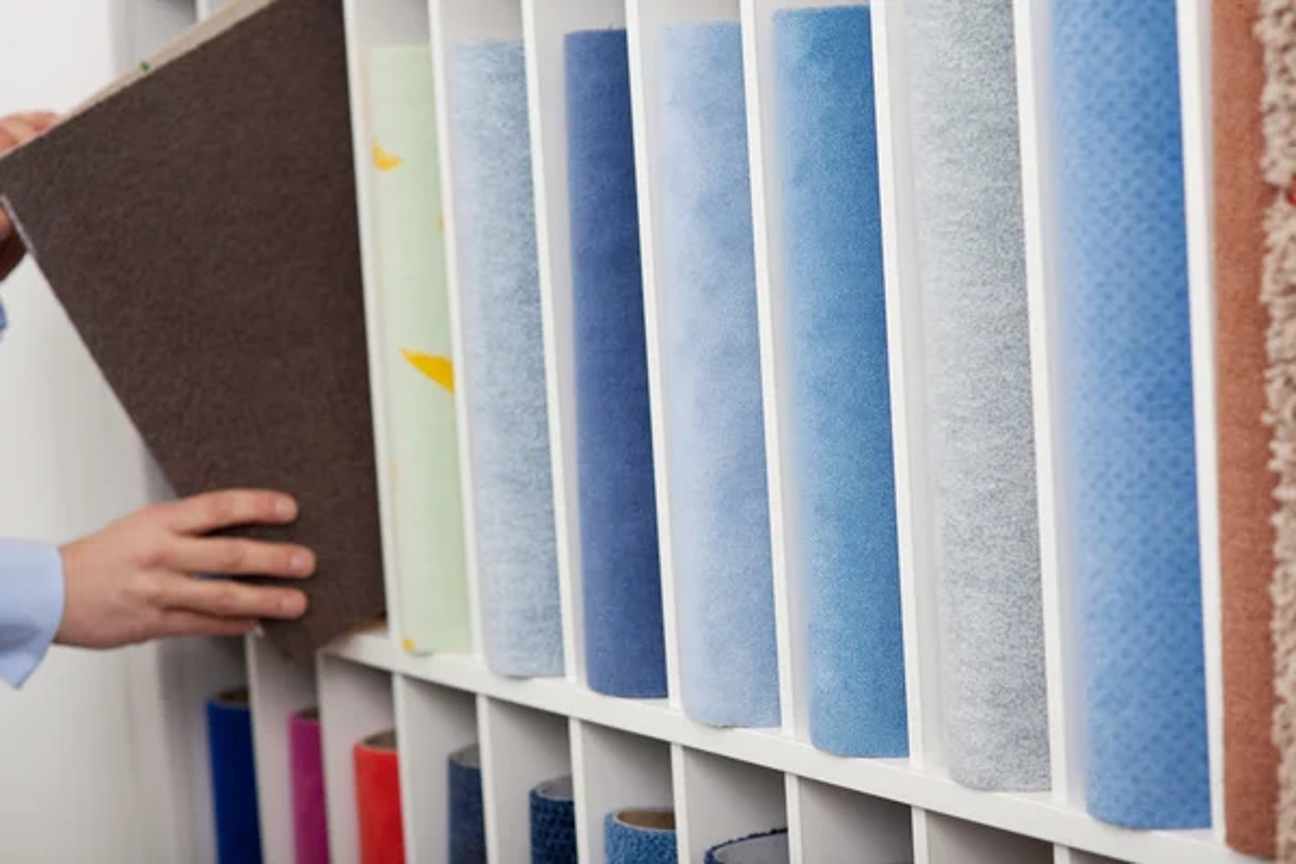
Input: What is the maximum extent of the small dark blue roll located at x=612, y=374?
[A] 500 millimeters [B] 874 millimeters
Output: [A] 500 millimeters
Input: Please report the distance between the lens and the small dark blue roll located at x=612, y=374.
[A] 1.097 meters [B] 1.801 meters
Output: [B] 1.801 meters
